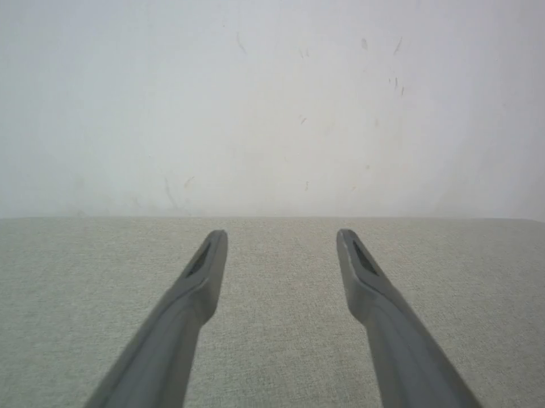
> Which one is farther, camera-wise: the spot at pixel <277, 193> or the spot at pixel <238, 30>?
The spot at pixel <277, 193> is the farther one.
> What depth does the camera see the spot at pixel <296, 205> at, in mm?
It's about 585 millimetres away.
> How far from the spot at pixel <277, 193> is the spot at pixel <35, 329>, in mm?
It's about 409 millimetres.
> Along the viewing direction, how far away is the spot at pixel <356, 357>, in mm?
212 millimetres from the camera.
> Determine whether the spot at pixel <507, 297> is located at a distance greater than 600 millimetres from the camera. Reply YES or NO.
NO
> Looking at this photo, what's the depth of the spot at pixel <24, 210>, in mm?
Roughly 495 millimetres.
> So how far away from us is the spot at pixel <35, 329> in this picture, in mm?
Roughly 219 millimetres.
